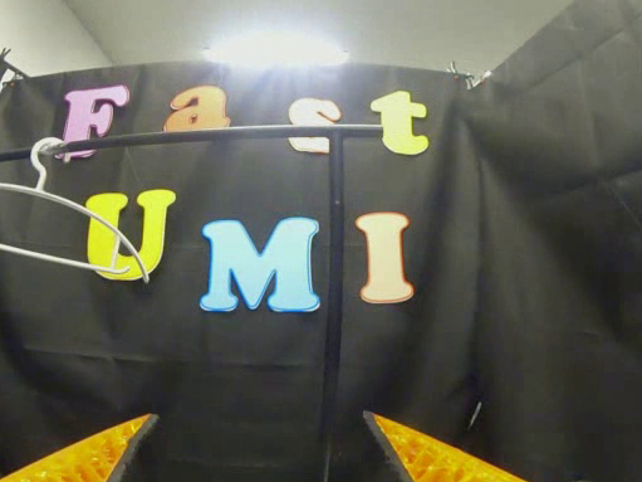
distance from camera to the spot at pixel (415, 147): 125.0 centimetres.
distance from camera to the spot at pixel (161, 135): 45.9 centimetres.
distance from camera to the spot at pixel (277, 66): 130.1 centimetres.
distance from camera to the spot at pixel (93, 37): 217.5 centimetres.
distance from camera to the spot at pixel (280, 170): 118.9 centimetres.
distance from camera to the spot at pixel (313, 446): 101.3 centimetres.
